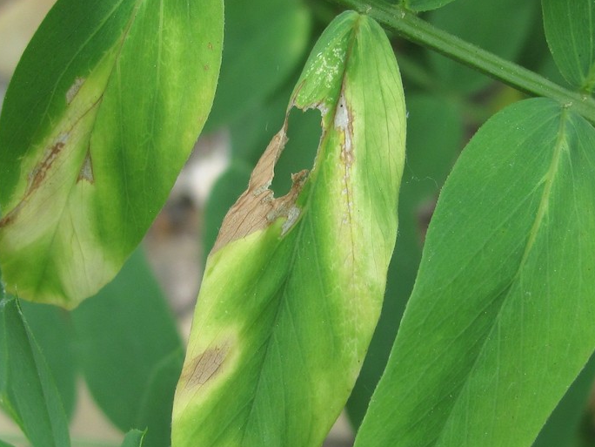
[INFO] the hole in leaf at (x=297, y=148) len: 0.01 meters
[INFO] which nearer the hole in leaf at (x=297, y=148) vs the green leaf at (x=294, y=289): the green leaf
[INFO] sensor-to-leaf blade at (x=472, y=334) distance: 0.13 meters
